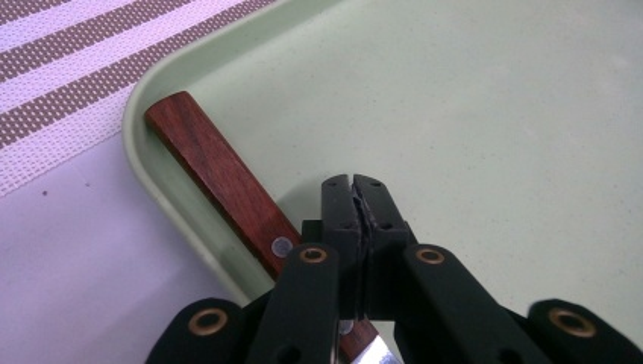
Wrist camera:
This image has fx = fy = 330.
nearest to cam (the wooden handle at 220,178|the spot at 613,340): The spot at 613,340
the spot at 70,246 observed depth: 0.10 metres
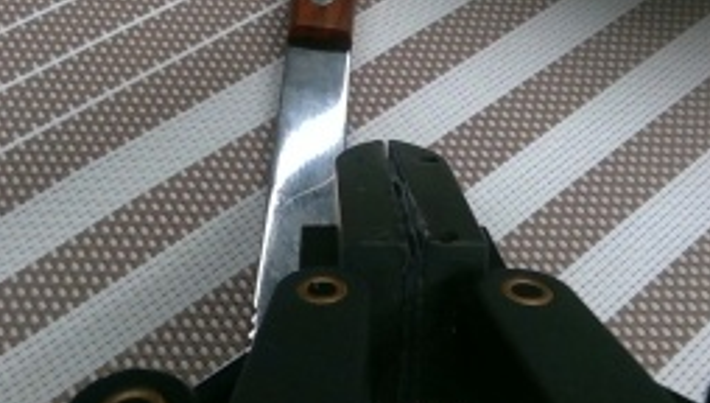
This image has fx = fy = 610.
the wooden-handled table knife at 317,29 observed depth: 0.12 metres
